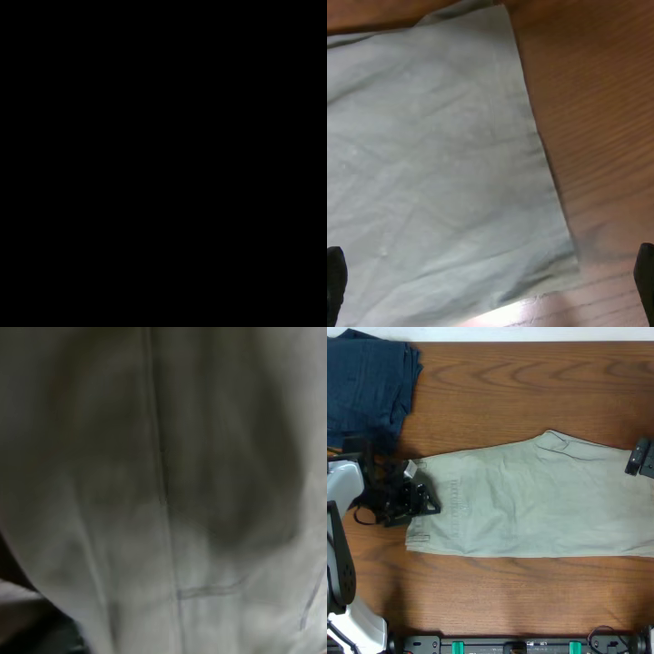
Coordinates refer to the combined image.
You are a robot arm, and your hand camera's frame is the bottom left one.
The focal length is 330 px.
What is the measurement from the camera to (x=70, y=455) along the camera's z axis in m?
0.070

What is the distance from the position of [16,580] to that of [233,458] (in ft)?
0.195

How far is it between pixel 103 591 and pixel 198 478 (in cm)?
3.9

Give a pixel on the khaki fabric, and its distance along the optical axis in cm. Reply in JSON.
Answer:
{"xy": [227, 462], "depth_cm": 8.5}

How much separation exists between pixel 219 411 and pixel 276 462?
25 millimetres

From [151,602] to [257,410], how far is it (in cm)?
6.3

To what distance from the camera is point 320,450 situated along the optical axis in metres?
0.093

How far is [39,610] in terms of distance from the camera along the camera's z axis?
3.45 inches

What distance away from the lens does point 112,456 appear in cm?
7.4

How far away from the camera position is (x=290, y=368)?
7.7cm

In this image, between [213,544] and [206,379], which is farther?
[213,544]

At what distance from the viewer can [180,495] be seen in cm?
8.5

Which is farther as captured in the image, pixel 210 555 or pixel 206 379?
pixel 210 555

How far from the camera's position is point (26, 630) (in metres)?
0.072

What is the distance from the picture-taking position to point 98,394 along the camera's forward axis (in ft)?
0.221

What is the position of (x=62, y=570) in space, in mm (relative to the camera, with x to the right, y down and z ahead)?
(-24, 19, 82)

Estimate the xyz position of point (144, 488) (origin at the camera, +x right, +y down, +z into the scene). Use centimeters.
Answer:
(-0.4, 0.0, 8.0)
